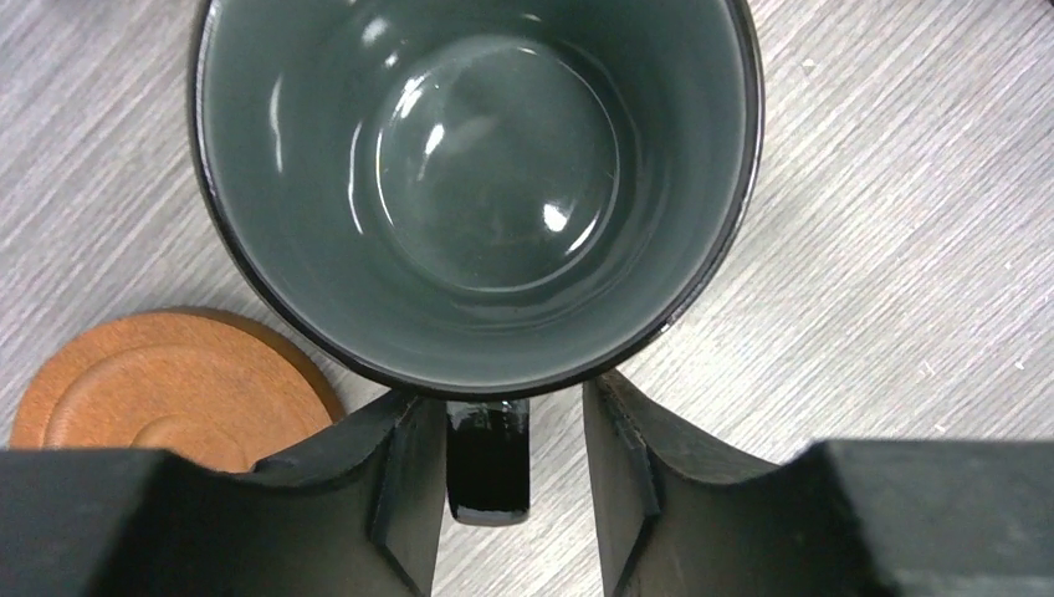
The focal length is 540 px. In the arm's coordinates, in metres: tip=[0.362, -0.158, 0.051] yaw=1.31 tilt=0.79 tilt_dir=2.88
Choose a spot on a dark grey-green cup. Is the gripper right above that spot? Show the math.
Dark grey-green cup: at (477, 187)
Where the gripper would land: (517, 366)
Error right in the image ~ -0.013 m
Error up in the image ~ 0.051 m
Image right, in the arm's axes = (cos(yaw), sin(yaw)) = (cos(1.31), sin(1.31)) = (0.258, 0.966)
Image up, in the arm's axes = (-sin(yaw), cos(yaw)) = (-0.966, 0.258)
Move = error right * image right + error up * image up = -0.013 * (0.258, 0.966) + 0.051 * (-0.966, 0.258) = (-0.053, 0.001) m
Goal = tip + move = (0.362, -0.158) + (-0.053, 0.001) = (0.309, -0.157) m
Distance to move = sqrt((-0.053)**2 + 0.001**2) = 0.053 m
Lined up (within 0.02 m)? 0.053 >= 0.02, so no
